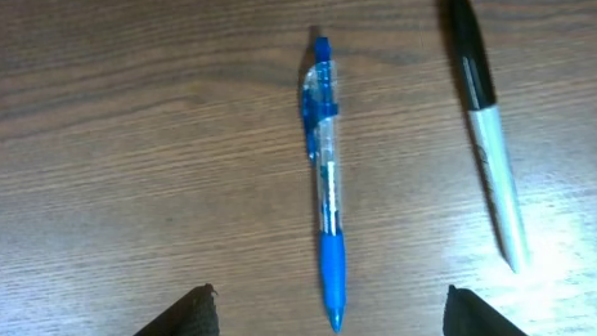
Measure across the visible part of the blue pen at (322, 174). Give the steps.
Real size ≈ 13.7 cm
Endpoints: (317, 39), (329, 320)
Size in pixels = √((329 - 317)² + (320 - 39)²) = 281 px
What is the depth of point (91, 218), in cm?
20.8
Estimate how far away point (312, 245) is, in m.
0.207
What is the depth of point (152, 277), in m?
0.216
